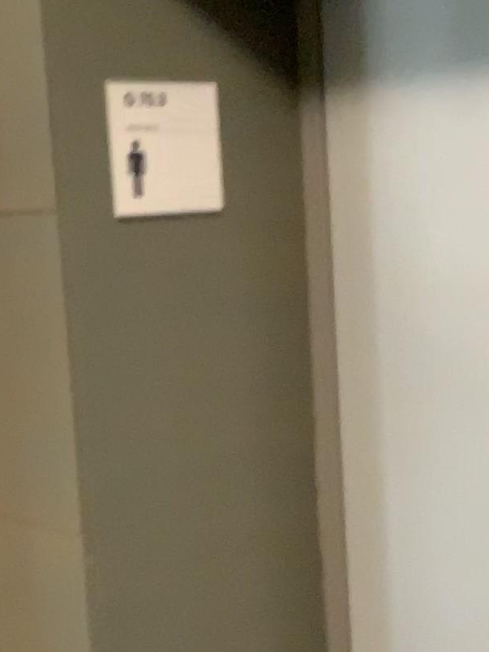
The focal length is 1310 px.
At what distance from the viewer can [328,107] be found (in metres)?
2.25

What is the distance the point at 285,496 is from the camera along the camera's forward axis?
90.7 inches

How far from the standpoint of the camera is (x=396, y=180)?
2178mm

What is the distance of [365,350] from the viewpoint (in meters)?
2.27

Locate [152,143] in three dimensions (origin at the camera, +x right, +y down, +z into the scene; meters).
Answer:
(-0.15, -0.29, 2.09)

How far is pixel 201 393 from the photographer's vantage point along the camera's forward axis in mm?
2177

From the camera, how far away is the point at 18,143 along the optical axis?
6.84 feet

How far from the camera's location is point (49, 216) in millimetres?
2000

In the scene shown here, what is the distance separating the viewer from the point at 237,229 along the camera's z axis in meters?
2.20

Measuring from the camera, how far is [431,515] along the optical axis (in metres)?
2.20
